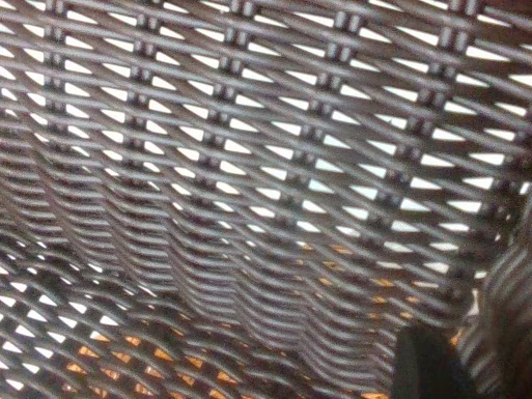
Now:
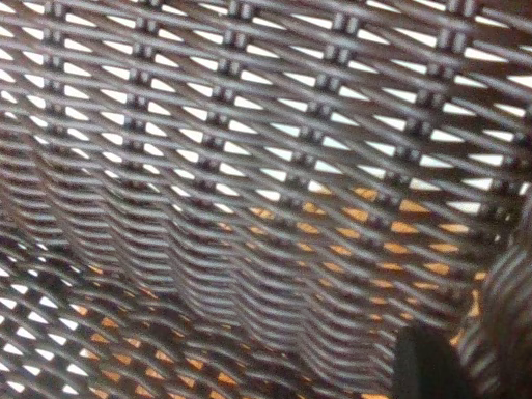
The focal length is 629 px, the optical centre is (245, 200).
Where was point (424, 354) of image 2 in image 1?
on the gripper
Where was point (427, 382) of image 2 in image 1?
on the gripper
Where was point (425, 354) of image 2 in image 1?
on the gripper
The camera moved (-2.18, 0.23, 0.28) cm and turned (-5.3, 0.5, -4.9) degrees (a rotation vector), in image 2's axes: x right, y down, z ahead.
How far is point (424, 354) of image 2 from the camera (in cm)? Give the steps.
Match in image 1: it moves with the camera, so can't triangulate
Depth by eye ≈ 10.9 cm
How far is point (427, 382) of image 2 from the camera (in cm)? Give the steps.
Match in image 1: it moves with the camera, so can't triangulate
Depth by eye ≈ 10.0 cm
